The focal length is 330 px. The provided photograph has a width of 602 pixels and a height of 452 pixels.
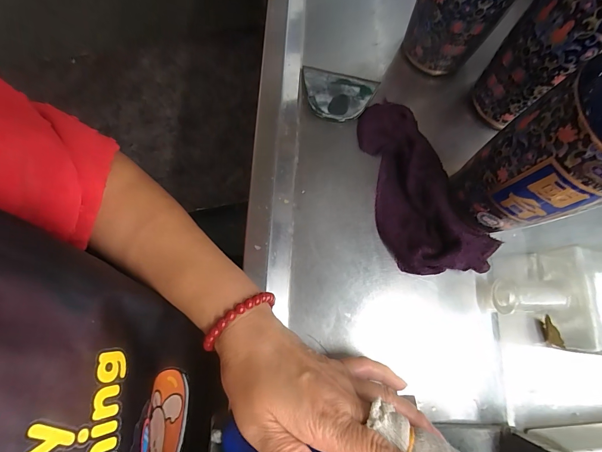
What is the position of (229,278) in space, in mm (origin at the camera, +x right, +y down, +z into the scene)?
(-54, 39, 247)

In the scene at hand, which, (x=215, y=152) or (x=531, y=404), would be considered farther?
(x=215, y=152)

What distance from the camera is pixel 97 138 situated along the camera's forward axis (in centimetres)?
27.8

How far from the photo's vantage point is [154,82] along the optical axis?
101.9 cm

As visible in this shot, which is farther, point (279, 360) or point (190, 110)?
point (190, 110)

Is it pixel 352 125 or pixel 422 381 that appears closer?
pixel 422 381

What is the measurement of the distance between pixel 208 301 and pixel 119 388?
0.238ft

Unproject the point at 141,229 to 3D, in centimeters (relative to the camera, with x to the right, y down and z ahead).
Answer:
(-12.6, 0.2, 25.8)

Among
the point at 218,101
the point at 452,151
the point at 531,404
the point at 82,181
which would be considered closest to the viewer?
the point at 82,181

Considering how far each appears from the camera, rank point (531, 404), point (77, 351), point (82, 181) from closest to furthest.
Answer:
point (77, 351) → point (82, 181) → point (531, 404)

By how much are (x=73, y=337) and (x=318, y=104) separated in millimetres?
284

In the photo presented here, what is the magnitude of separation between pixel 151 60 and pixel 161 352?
41.00 inches

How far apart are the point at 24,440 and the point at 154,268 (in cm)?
11.7

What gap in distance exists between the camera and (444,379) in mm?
290

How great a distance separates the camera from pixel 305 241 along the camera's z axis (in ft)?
1.017

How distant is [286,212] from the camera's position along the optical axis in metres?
0.316

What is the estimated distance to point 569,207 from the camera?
0.224 m

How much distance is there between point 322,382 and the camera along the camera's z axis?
209mm

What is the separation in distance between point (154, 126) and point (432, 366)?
1.018m

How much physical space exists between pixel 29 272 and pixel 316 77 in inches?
11.90

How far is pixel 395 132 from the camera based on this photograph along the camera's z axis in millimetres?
324

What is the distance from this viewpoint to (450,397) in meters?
0.286

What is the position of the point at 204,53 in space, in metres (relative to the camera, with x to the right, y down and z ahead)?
(-0.309, -0.552, 1.035)
